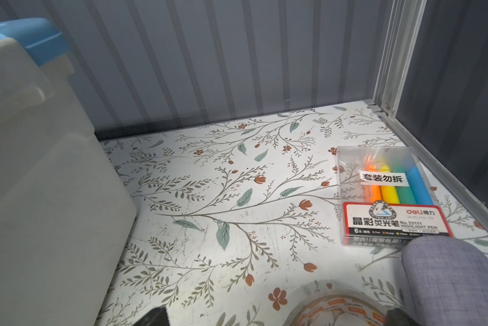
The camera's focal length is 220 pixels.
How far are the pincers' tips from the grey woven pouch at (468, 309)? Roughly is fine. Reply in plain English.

The gap is 0.13 meters.

